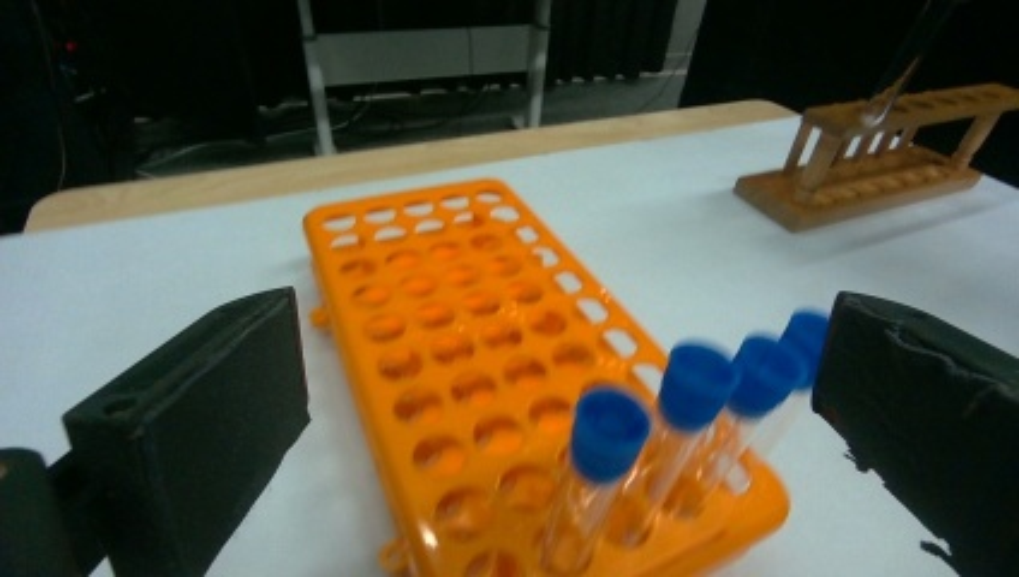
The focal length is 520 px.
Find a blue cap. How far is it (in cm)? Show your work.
Location: (609, 421)
Edge pixels: (596, 483), (620, 389)
Apparent size = √((620 - 596)² + (483 - 389)²) = 97 px
Physical size ≈ 2.1 cm
Depth = focal length · physical size / apparent size = 520 · 2.1 / 97 = 11.3 cm
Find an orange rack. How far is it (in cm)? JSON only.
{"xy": [481, 330], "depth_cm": 22.6}
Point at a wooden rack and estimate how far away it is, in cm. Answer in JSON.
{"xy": [868, 174], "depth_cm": 45.7}
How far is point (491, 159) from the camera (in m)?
0.51
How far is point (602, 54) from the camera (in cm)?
247.4
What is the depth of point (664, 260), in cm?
36.0
